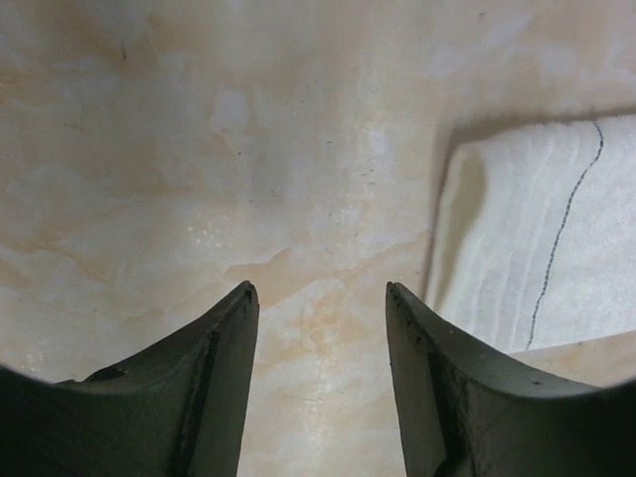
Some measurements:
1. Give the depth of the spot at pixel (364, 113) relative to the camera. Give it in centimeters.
17.8
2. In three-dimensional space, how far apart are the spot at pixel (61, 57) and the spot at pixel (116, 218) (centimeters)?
6.0
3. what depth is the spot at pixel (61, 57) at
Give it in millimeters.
143
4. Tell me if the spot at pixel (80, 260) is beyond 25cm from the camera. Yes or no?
No.
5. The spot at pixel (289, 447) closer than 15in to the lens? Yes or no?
Yes.
